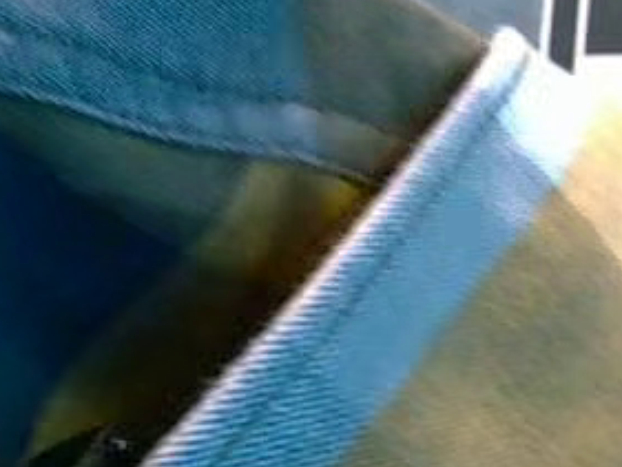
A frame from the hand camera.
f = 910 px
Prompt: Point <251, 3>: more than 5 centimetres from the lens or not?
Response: Yes

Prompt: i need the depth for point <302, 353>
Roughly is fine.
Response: 7 centimetres from the camera.

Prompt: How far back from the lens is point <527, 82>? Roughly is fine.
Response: Depth: 10 centimetres.

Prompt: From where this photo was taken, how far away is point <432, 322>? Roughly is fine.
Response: 8 centimetres.

